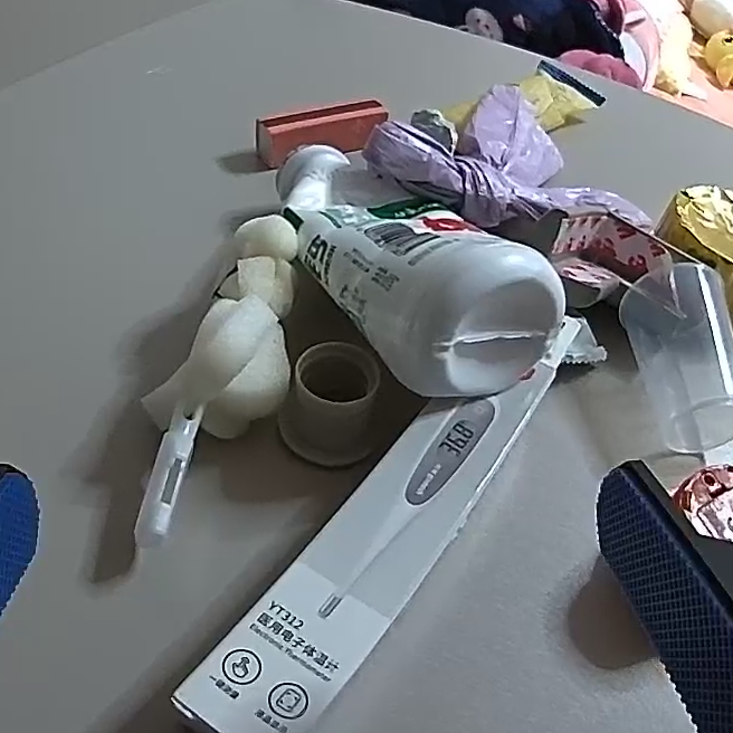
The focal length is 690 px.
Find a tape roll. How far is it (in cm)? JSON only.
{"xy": [329, 399], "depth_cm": 21.2}
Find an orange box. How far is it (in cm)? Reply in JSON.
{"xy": [317, 124], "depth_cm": 33.0}
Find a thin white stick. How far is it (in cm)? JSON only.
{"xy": [167, 477], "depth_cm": 18.4}
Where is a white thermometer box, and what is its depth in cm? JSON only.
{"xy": [372, 568], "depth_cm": 16.3}
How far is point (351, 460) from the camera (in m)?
0.20
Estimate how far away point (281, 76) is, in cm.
41.3
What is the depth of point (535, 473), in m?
0.20
